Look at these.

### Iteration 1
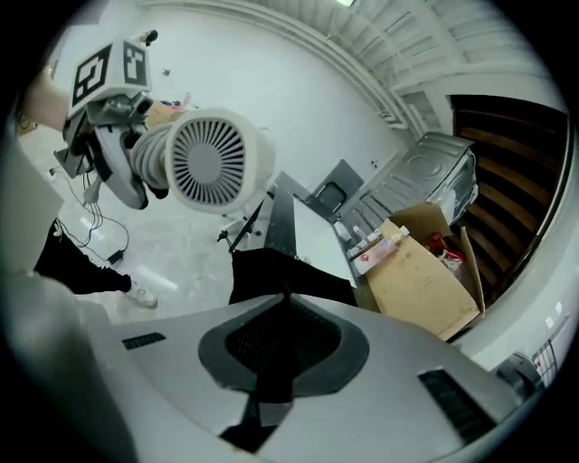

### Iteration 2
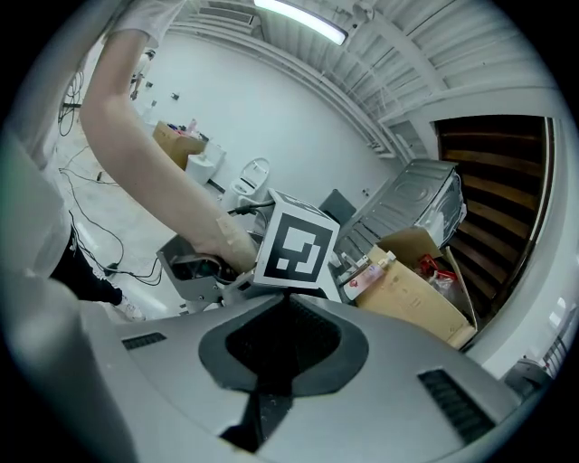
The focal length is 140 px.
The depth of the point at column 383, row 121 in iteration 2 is 1.459 m.
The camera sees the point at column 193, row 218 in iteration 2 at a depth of 0.101 m.
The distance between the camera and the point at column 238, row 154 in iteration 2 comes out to 2.202 m.
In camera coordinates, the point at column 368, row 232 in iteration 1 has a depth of 0.942 m.
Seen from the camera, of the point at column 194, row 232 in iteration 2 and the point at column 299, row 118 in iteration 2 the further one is the point at column 299, row 118 in iteration 2.
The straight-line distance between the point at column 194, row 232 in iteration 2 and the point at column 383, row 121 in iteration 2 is 2.530 m.
